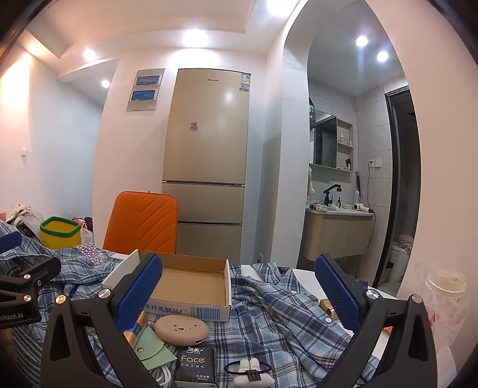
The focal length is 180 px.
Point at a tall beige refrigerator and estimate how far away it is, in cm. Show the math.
Position in the image: (206, 136)
Edges: (164, 162), (245, 167)
Span in pixels = sqrt((245 - 164)^2 + (167 - 162)^2) = 81 px
Real span: about 50.5 cm
Distance = focal length * real span / span in pixels = 180 * 50.5 / 81 = 112.2 cm
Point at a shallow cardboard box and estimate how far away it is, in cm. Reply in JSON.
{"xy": [193, 286], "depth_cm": 36.2}
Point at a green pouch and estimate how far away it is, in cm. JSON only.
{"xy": [151, 346], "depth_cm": 15.8}
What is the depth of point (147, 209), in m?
0.68
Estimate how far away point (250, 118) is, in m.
1.61
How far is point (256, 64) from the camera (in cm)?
155.1
